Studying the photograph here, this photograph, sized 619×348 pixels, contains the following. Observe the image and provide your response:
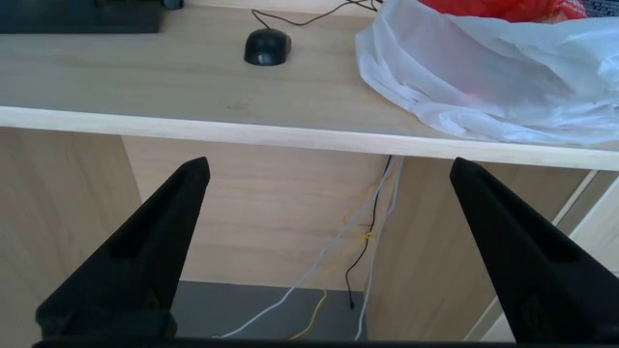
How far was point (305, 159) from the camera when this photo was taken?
2.678 feet

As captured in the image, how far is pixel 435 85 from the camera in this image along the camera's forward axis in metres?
0.26

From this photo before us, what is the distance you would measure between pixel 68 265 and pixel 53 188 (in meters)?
0.18

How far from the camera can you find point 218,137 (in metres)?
0.26

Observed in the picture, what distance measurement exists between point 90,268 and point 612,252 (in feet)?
1.61

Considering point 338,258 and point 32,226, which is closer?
point 32,226

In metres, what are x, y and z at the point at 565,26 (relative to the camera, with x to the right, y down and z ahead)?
(0.145, -0.087, 0.174)

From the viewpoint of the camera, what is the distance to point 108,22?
0.45 meters

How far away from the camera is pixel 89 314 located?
0.209ft

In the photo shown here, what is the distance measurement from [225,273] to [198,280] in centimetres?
11.8

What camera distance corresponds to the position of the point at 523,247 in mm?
86

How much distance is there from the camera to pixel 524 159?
0.864 ft

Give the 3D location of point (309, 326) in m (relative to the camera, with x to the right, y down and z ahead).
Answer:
(-0.004, 0.500, 1.042)

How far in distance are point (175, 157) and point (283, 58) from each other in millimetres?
555

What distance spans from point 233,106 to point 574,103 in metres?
0.27

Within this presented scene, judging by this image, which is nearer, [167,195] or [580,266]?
[580,266]

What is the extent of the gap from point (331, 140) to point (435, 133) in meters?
0.09

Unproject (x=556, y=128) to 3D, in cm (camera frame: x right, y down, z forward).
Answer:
(20.0, -4.1, 25.0)

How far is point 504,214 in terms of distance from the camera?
96 millimetres

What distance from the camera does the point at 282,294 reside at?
1.11m

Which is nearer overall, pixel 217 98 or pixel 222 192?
pixel 217 98

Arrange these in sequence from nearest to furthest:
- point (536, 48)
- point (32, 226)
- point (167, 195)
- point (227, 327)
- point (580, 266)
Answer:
point (580, 266)
point (167, 195)
point (536, 48)
point (32, 226)
point (227, 327)

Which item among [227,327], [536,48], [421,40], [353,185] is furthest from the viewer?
[227,327]
